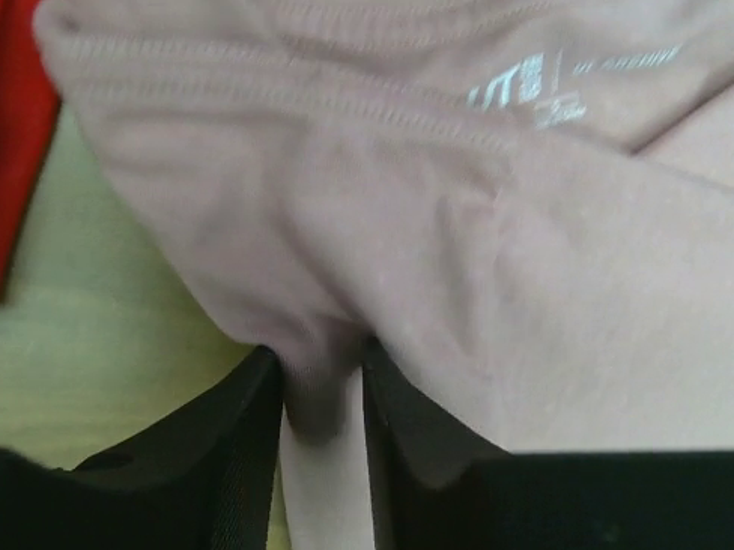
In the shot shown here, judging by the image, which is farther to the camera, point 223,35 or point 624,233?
point 624,233

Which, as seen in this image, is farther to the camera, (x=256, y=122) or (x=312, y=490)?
(x=312, y=490)

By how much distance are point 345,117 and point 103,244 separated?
0.065 meters

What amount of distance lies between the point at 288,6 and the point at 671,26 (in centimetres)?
9.8

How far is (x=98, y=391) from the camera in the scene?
0.144m

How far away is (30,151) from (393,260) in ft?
0.280

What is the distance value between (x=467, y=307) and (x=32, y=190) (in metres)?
0.109

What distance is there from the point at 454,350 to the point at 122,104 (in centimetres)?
10.3

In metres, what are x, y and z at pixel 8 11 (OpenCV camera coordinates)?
(-0.067, -0.049, 0.106)

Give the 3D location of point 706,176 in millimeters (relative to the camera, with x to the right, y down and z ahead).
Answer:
(97, -28, 171)

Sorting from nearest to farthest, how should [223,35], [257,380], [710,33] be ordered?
[257,380]
[223,35]
[710,33]

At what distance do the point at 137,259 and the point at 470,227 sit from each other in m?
0.083

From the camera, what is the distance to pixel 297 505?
0.559ft

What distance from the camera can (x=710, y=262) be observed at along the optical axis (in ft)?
0.580

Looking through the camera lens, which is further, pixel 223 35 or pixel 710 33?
pixel 710 33

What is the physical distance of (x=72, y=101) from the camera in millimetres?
125

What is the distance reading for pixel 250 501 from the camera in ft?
0.328

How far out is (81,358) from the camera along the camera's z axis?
0.452 ft

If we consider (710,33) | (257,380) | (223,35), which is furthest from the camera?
(710,33)

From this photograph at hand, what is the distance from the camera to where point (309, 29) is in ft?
0.447

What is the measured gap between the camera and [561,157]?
159mm

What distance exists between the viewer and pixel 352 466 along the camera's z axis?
16.8 centimetres

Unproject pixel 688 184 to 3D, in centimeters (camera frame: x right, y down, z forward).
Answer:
(9.1, -2.6, 17.0)
